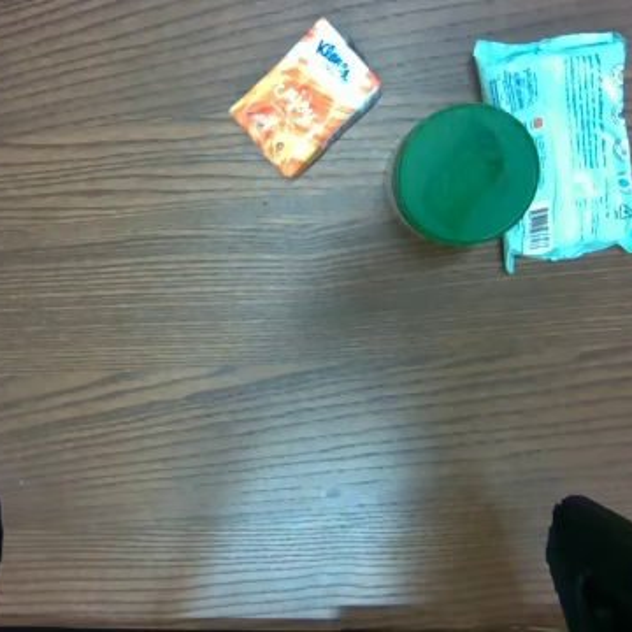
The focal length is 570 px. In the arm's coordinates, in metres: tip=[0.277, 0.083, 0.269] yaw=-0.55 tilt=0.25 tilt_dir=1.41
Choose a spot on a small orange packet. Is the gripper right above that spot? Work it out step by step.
Small orange packet: pixel (313, 95)
Spot straight below the gripper: (323, 283)
Error right in the image ≈ -0.007 m
Error up in the image ≈ 0.109 m
Image right, in the arm's axes = (cos(yaw), sin(yaw)) = (cos(-0.55), sin(-0.55)) = (0.853, -0.523)
Image up, in the arm's axes = (-sin(yaw), cos(yaw)) = (0.523, 0.853)
Move = error right * image right + error up * image up = -0.007 * (0.853, -0.523) + 0.109 * (0.523, 0.853) = (0.051, 0.097) m
Goal = tip + move = (0.277, 0.083) + (0.051, 0.097) = (0.328, 0.180) m
Length of the move = sqrt(0.051^2 + 0.097^2) = 0.110 m
Lined up (within 0.02 m)? 0.110 >= 0.02, so no
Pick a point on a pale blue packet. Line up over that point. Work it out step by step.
Pale blue packet: pixel (552, 79)
Spot straight below the gripper: (323, 283)
Error right in the image ≈ 0.120 m
Error up in the image ≈ 0.116 m
Image right, in the arm's axes = (cos(yaw), sin(yaw)) = (cos(-0.55), sin(-0.55)) = (0.853, -0.523)
Image up, in the arm's axes = (-sin(yaw), cos(yaw)) = (0.523, 0.853)
Move = error right * image right + error up * image up = 0.120 * (0.853, -0.523) + 0.116 * (0.523, 0.853) = (0.163, 0.036) m
Goal = tip + move = (0.277, 0.083) + (0.163, 0.036) = (0.440, 0.119) m
Length of the move = sqrt(0.163^2 + 0.036^2) = 0.167 m
Lined up already (within 0.02 m)? 0.167 >= 0.02, so no
